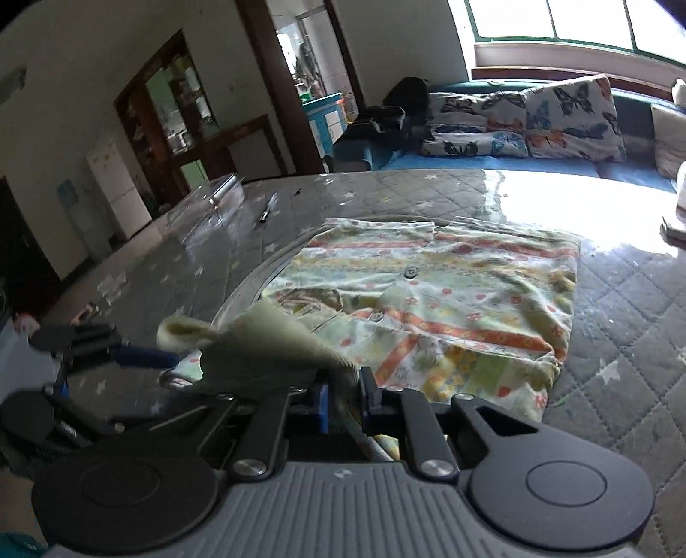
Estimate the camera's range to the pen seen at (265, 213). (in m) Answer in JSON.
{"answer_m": 0.55}
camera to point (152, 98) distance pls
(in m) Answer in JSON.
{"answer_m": 3.17}
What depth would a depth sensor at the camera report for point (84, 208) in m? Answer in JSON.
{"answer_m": 3.11}
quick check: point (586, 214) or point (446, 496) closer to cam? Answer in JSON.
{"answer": "point (446, 496)"}
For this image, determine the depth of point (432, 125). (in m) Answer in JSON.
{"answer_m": 1.59}
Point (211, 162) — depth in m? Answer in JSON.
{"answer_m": 2.87}
